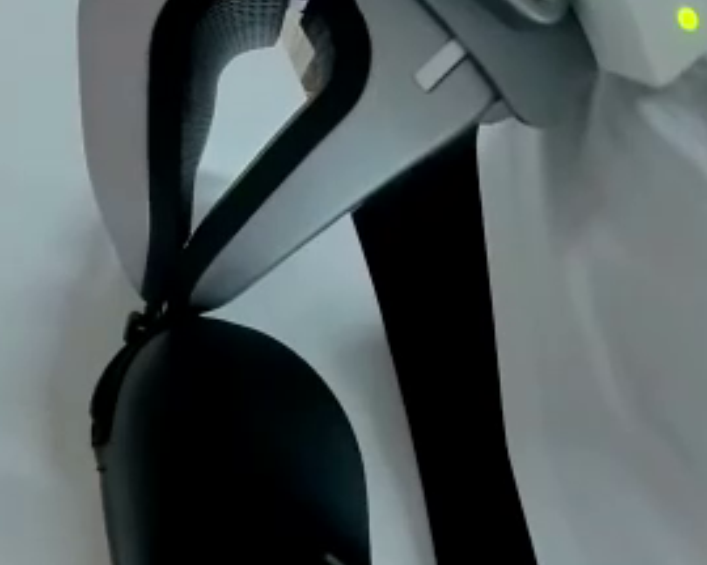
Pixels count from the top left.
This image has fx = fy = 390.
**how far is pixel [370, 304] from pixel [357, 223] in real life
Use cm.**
approx. 4.6 cm

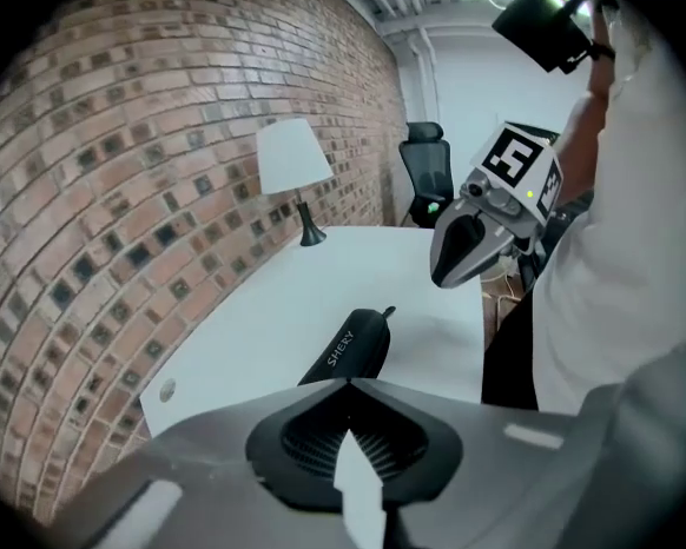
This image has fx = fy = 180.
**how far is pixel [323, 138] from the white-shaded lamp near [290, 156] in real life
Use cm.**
approx. 45.3 cm

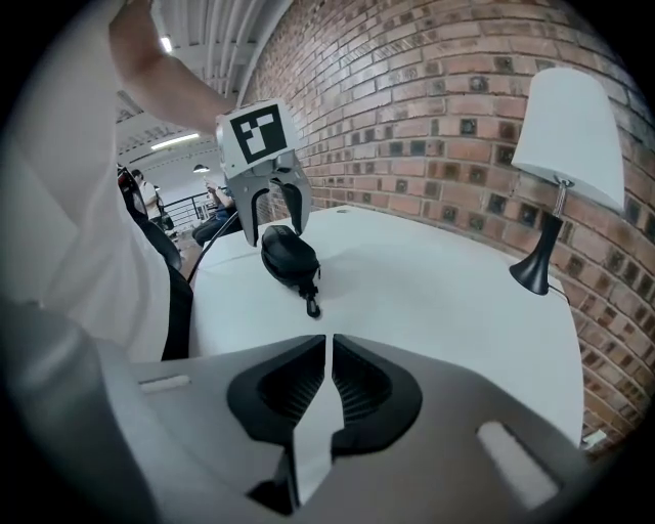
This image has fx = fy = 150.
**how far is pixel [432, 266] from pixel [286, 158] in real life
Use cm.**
approx. 28.6 cm

